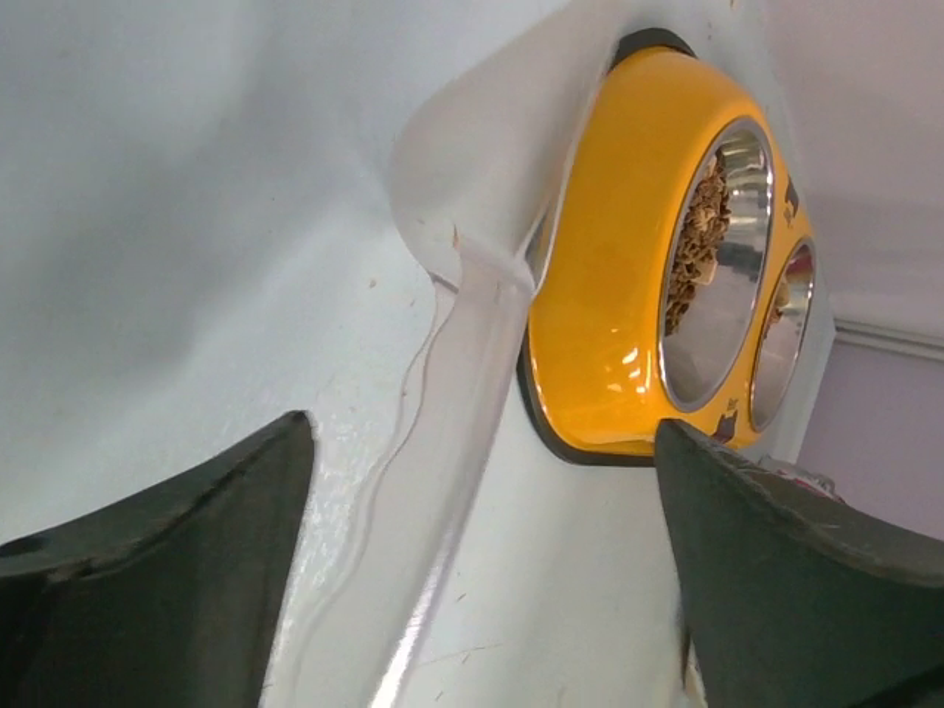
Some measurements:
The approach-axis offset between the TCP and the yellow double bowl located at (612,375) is 7.8 cm.
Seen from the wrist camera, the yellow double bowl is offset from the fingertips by 5.2 cm right.
